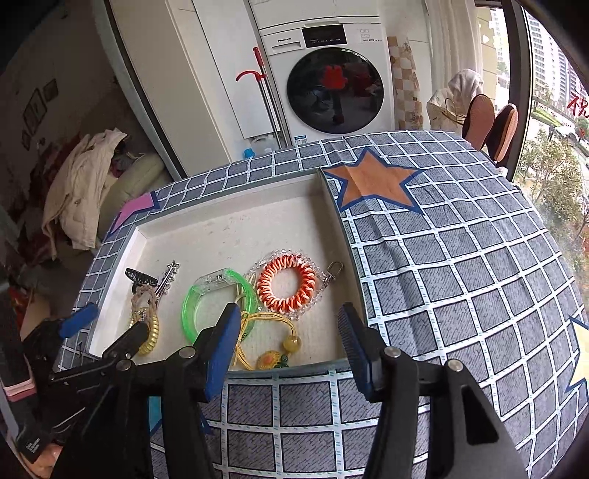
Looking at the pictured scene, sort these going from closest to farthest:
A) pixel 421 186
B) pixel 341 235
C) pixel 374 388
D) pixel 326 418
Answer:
1. pixel 374 388
2. pixel 326 418
3. pixel 341 235
4. pixel 421 186

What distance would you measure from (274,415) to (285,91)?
4.010 ft

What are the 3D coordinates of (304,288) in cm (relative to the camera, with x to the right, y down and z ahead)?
(1.4, 3.0, 18.5)

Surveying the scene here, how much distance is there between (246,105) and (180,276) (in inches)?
45.19

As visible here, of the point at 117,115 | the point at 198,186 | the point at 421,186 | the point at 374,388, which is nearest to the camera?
the point at 374,388

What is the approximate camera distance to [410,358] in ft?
0.225

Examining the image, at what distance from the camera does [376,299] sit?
17.6 centimetres

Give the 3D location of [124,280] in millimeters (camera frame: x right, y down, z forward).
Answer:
(-231, 40, 256)

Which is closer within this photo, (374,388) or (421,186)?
(374,388)

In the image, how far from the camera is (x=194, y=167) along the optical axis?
3.314 ft

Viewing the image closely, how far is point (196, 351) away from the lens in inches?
2.99

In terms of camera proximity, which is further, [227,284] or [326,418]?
[227,284]

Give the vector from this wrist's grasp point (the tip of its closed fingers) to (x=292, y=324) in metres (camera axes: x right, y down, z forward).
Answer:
(0.002, 0.020, 0.042)

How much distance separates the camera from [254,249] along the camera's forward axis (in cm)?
24.2

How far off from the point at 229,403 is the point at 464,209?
1.021 feet

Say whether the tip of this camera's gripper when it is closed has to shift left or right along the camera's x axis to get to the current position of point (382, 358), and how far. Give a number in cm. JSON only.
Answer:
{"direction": "right", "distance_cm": 3.4}

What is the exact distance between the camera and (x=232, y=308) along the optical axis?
109 millimetres

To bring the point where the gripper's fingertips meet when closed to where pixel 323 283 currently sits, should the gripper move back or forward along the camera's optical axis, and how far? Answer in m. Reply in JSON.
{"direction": "forward", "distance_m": 0.059}

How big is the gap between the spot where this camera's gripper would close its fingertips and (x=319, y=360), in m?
0.057

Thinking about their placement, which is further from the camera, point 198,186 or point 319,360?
point 198,186

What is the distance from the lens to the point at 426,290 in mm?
165

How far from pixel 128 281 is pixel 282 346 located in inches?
9.62

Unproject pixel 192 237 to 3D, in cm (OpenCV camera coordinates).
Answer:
(-12.8, -1.9, 28.3)

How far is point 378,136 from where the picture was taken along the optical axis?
1.120ft

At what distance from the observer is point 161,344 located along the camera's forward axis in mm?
191

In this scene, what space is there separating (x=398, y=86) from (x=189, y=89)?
41.26 inches

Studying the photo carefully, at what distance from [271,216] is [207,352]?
21.0cm
